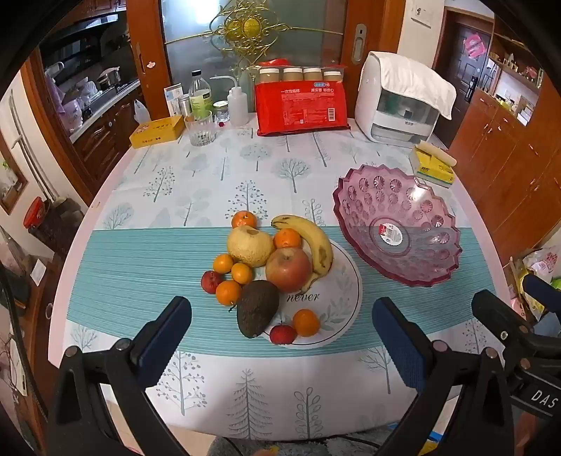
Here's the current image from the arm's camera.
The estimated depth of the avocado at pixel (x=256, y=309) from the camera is 26.7 centimetres.
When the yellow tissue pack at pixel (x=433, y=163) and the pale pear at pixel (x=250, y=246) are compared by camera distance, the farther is the yellow tissue pack.
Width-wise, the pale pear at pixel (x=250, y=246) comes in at 7.1 centimetres.
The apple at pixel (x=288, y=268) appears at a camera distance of 29.3 centimetres.
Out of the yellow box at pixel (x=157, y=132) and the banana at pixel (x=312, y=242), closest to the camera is the banana.
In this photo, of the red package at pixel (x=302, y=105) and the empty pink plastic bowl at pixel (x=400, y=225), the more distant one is the red package.
